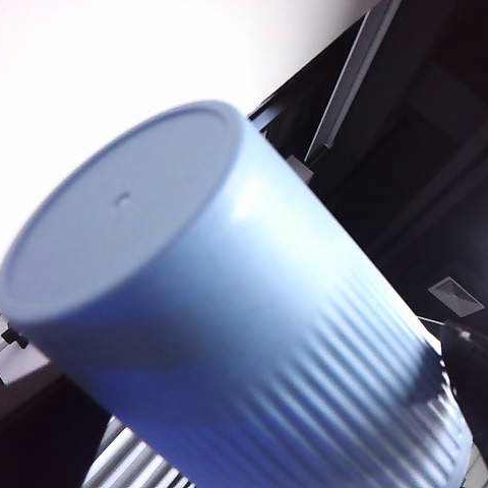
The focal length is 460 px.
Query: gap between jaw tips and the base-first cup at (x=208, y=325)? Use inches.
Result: Close to 2.2in.
